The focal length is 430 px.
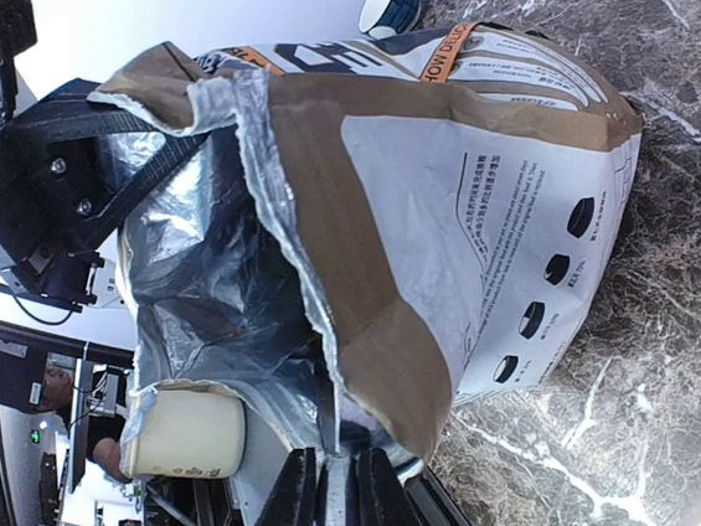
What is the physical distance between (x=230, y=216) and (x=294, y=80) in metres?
0.087

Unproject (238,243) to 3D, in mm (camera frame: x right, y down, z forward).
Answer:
(-49, -8, 181)

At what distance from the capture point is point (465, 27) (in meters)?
0.207

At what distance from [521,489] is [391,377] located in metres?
0.254

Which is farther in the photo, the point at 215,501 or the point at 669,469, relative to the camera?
the point at 215,501

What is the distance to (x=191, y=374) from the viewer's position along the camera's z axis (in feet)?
0.561

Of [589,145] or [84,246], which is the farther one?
[84,246]

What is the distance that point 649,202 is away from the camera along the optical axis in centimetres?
23.5

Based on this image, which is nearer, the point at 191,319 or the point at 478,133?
the point at 478,133

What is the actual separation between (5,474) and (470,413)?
19.999ft

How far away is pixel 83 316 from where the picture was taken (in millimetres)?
725

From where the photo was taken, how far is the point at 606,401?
23.6 centimetres

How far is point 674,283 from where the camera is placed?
21.1 centimetres

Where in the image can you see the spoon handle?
(338,491)

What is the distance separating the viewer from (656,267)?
0.224m

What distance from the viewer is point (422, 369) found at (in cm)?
10.8

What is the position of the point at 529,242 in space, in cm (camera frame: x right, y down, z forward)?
(6.8, -0.7, 15.2)

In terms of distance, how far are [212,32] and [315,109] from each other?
0.684 metres
